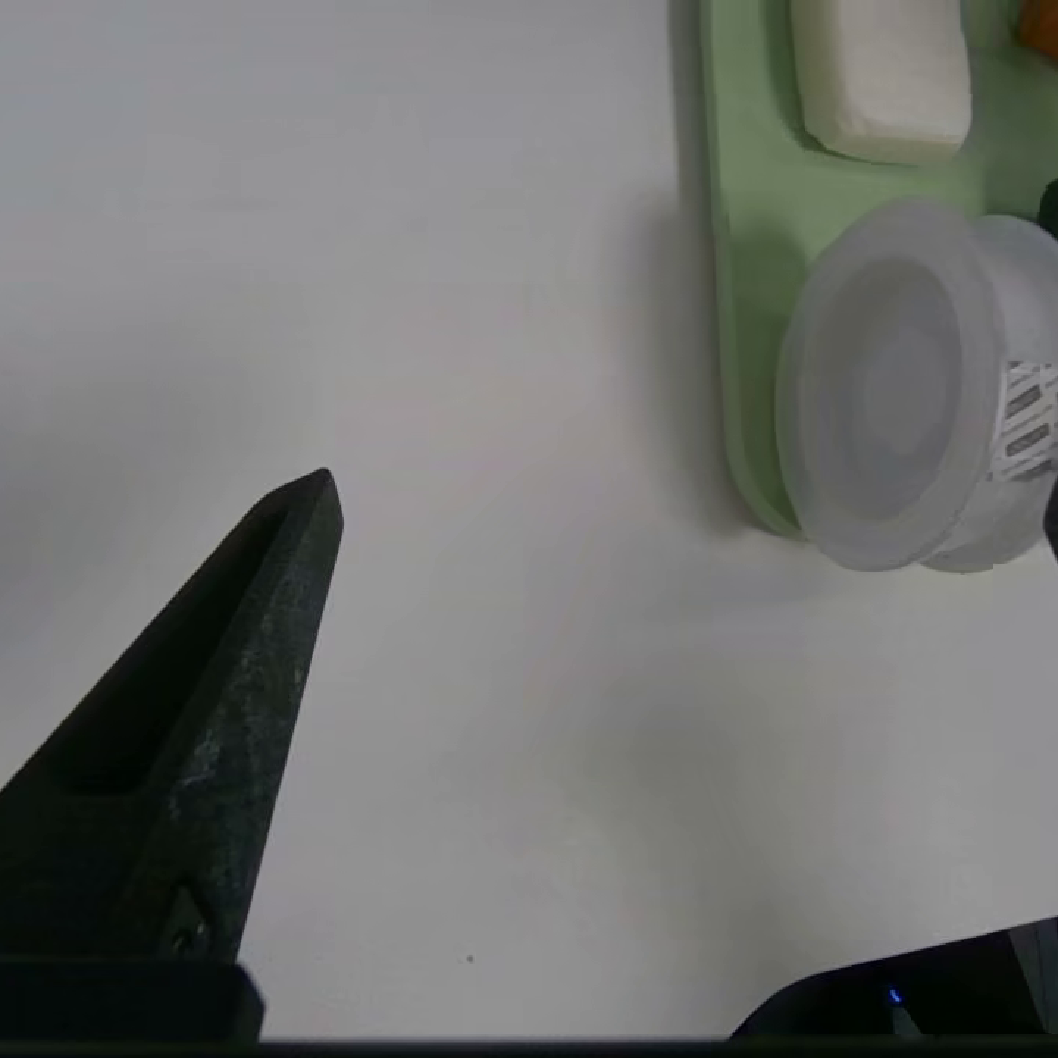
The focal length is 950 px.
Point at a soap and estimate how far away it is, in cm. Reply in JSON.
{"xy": [882, 60], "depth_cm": 31.9}
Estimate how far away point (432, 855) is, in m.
0.275
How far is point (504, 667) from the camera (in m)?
0.286
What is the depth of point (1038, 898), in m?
0.355
